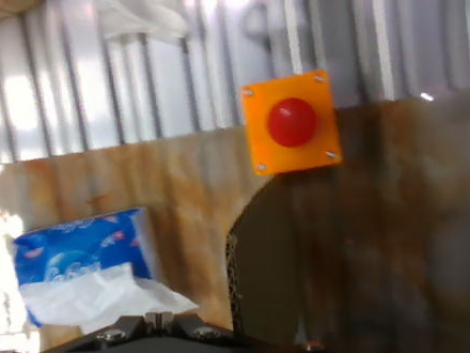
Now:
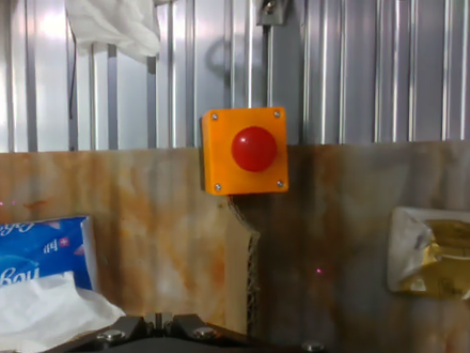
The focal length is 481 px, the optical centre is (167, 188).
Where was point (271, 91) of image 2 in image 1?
[322, 49]
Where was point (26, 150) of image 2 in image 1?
[80, 149]
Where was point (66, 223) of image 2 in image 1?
[122, 216]
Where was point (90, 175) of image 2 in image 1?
[141, 166]
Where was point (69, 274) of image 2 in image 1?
[127, 265]
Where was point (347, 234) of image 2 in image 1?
[430, 198]
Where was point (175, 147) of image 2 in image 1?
[223, 126]
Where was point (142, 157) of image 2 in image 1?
[189, 142]
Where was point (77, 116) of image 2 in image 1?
[121, 109]
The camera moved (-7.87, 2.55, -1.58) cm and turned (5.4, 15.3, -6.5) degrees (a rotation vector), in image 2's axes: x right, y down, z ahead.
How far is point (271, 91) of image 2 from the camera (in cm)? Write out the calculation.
Same point in image 1: (322, 49)
Lens distortion: small
With the camera's turn undone = (322, 49) rotated by (-5.4, -15.3, 6.5) degrees = (198, 113)
Parallax in x = 198 - 271 = -73 px
Pixels from centre = 198 - 167 = 31 px
Depth = (focal length * move right - pixels from centre * move ahead) / parallax = (481 * (-7.87) - 31 * (-1.58)) / (-73) = (-3785.47 - (-48.98)) / (-73) = -3736.49 / (-73) = 51.2 cm
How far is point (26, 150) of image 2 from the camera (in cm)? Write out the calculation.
Same point in image 1: (80, 149)
Lens distortion: small
With the camera's turn undone = (80, 149) rotated by (-5.4, -15.3, 6.5) degrees = (-59, 175)
Parallax in x = -59 - 26 = -85 px
Pixels from centre = -59 - 167 = -226 px
Depth = (focal length * move right - pixels from centre * move ahead) / parallax = (481 * (-7.87) - (-226) * (-1.58)) / (-85) = (-3785.47 - 357.08) / (-85) = -4142.55 / (-85) = 48.7 cm
